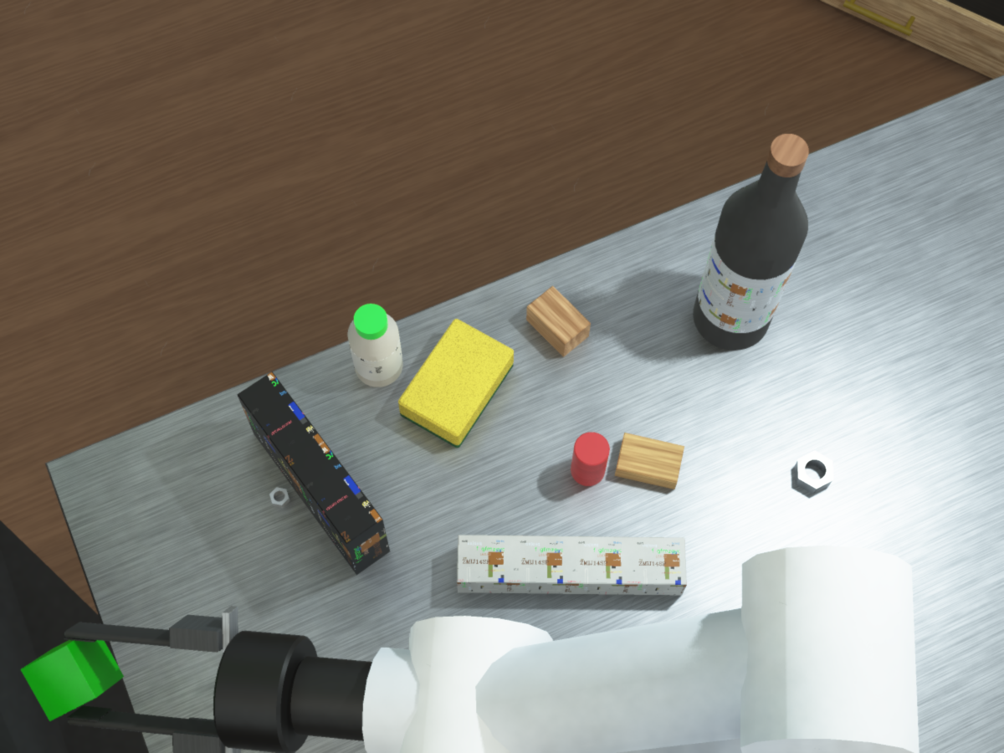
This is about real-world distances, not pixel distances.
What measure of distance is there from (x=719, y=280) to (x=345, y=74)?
49.29 inches

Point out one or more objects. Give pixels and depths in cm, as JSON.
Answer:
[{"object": "box", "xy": [571, 565], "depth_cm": 127.3}, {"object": "sponge", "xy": [456, 382], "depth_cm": 134.5}]

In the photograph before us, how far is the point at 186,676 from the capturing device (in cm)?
126.8

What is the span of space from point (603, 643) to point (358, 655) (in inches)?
16.33

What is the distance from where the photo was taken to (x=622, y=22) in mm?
2428

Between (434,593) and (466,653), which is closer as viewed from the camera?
(466,653)

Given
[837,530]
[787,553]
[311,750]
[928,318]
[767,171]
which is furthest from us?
[928,318]

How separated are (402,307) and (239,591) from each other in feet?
3.169

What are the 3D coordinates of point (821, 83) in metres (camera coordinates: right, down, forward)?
(0.530, -0.487, 2.382)

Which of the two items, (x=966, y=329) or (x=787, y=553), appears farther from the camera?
(x=966, y=329)

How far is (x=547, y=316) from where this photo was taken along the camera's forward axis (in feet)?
4.509

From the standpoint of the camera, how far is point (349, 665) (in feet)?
3.332

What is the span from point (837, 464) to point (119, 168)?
1.399 m

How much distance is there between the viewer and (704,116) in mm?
2354

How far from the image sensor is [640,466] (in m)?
1.328

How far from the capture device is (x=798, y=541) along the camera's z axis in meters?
1.321

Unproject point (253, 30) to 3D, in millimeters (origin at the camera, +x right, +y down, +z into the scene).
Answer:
(-419, -582, 2416)

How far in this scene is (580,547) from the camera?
127.9cm
